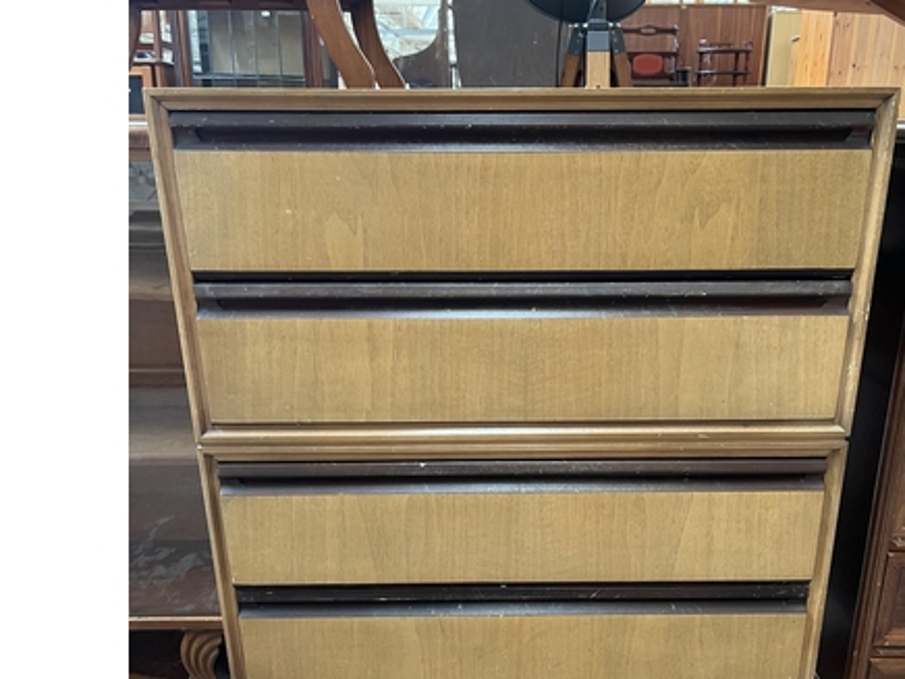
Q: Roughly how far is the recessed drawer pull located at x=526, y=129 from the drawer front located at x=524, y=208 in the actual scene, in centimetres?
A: Around 8.2cm.
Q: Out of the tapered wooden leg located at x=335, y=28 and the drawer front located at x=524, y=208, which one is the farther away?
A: The tapered wooden leg.
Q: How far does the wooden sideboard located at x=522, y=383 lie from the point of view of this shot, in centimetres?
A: Around 109.7cm.
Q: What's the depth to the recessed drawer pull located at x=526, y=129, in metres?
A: Around 1.035m.
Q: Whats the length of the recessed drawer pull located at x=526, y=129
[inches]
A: Around 29.2in.
